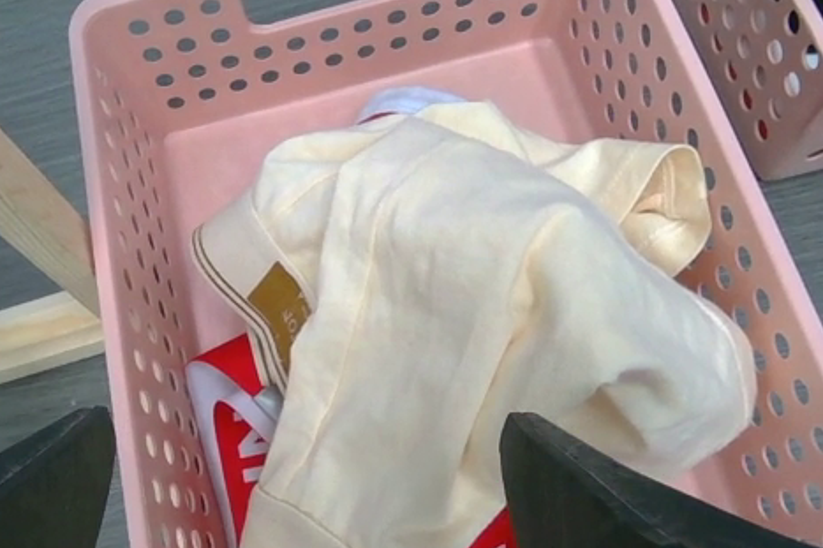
> A crop window starts centred on the image; to move it farther from the red shorts at (222, 416), should it slide right or left?
right
> To slide the red shorts at (222, 416) toward the centre of the photo, which side of it should you push on, left or right?
left
